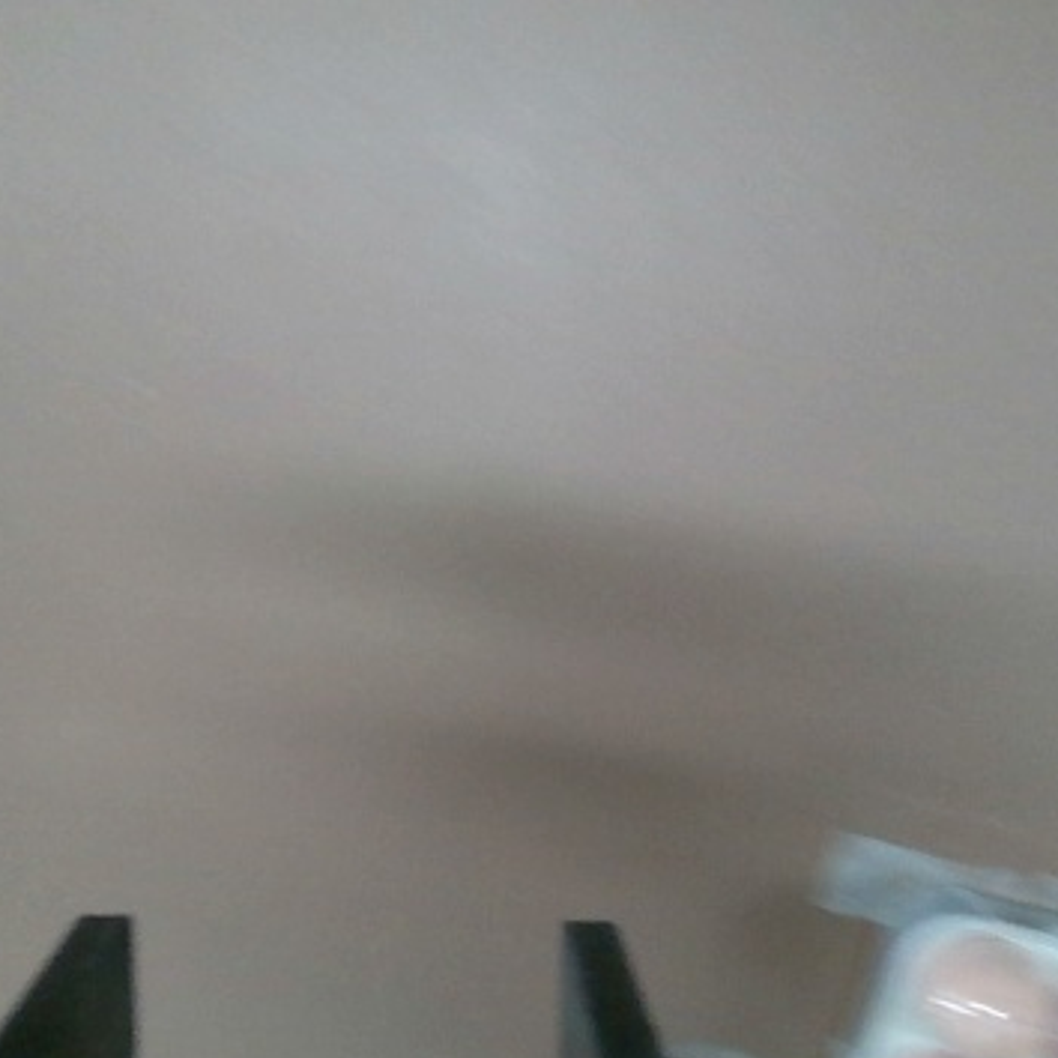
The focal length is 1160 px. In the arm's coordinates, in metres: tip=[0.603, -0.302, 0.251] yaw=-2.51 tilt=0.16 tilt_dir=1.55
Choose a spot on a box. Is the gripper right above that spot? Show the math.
Box: at (1038, 1014)
Going straight down, the gripper lands at: (462, 550)
Offset right in the image: about 0.201 m
Offset up in the image: about -0.154 m
Image right, in the arm's axes = (cos(yaw), sin(yaw)) = (cos(-2.51), sin(-2.51)) = (-0.807, -0.590)
Image up, in the arm's axes = (-sin(yaw), cos(yaw)) = (0.590, -0.807)
Move = offset right * image right + offset up * image up = 0.201 * (-0.807, -0.590) + (-0.154) * (0.590, -0.807) = (-0.253, 0.006) m
Goal = tip + move = (0.603, -0.302) + (-0.253, 0.006) = (0.350, -0.296) m
Distance to move = sqrt((-0.253)^2 + 0.006^2) = 0.253 m
Lined up (within 0.02 m)? 0.253 >= 0.02, so no
